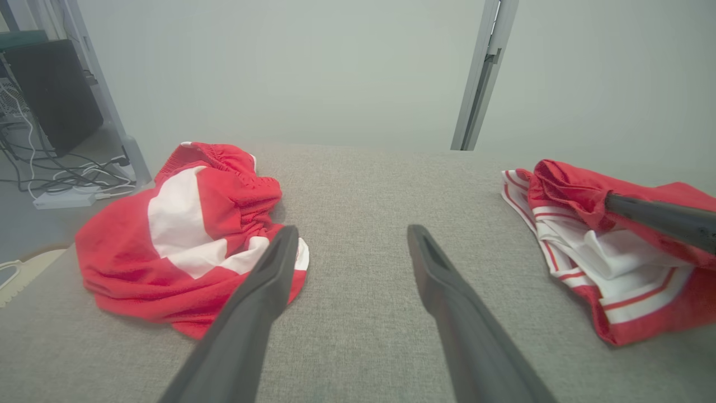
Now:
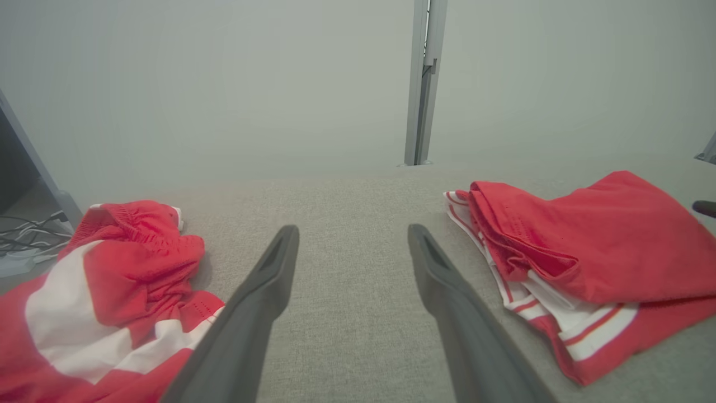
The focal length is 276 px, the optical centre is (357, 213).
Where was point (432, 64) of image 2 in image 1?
[495, 53]
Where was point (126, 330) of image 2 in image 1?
[224, 240]
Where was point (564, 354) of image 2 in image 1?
[601, 317]
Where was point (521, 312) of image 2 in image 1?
[566, 280]
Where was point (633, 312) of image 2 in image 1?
[675, 293]
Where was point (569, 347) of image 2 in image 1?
[608, 311]
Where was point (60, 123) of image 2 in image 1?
[136, 73]
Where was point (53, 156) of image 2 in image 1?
[127, 103]
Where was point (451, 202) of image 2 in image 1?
[507, 181]
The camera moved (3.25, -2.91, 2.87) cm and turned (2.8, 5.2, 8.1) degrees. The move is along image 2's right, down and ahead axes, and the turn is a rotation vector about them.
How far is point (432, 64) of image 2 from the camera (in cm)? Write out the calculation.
In image 1: (495, 53)
Lens distortion: small
Corrected for the turn = (495, 53) rotated by (-2.8, -5.2, -8.1) degrees = (441, 61)
Shift in x = 441 - 432 = 9 px, too small to triangulate
Estimated depth ~ 66.0 cm
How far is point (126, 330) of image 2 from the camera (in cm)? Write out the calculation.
In image 1: (224, 240)
Lens distortion: too large to triangulate
Estimated depth ~ 17.4 cm
